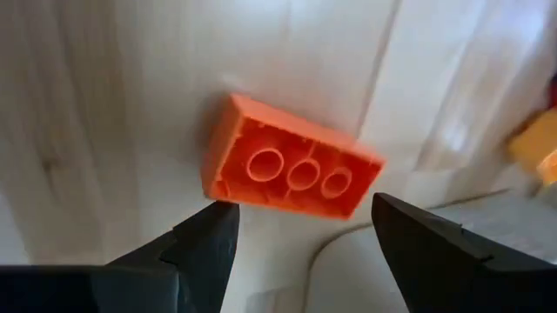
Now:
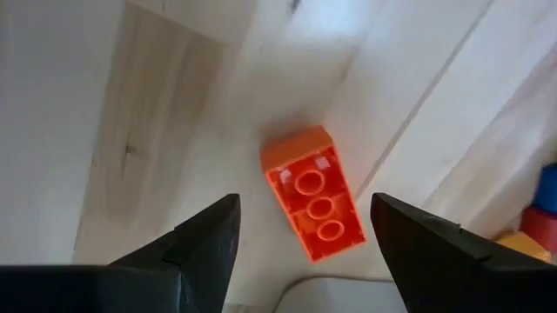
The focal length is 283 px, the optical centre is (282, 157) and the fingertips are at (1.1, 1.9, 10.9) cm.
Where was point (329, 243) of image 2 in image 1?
[345, 195]
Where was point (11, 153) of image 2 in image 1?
out of view
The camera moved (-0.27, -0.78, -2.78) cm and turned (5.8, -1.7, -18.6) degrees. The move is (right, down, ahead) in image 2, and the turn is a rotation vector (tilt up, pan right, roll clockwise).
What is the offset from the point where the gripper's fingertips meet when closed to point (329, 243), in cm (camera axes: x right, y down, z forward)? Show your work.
Match in image 1: (345, 195)
Lens distortion: small
Without the rotation = (345, 195) rotated by (-5.8, 1.7, 18.6) degrees = (335, 245)
Shift in x = 335 - 329 = 6 px, too small to triangulate
Depth by eye ~ 13.7 cm
Right of the camera = (x - centre x) * depth / focal length = (329 - 282) * 13.7 / 283 = 2.3 cm
Down from the camera = (y - centre y) * depth / focal length = (243 - 157) * 13.7 / 283 = 4.2 cm
From the fingertips = (right, down, depth) - fingertips = (2.3, 4.2, 13.7) - (1.1, 1.9, 10.9) = (1.2, 2.3, 2.8) cm
Would closing now pinch that exact spot? no
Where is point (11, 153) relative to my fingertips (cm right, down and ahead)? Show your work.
Match in image 1: out of view, so can't triangulate
Depth by eye ~ 11.6 cm
Right of the camera = (x - centre x) * depth / focal length = (11 - 282) * 11.6 / 283 = -11.1 cm
Down from the camera = (y - centre y) * depth / focal length = (153 - 157) * 11.6 / 283 = -0.2 cm
From the fingertips = (right, down, depth) - fingertips = (-11.1, -0.2, 11.6) - (1.1, 1.9, 10.9) = (-12.2, -2.1, 0.7) cm
Would closing now pinch that exact spot? no
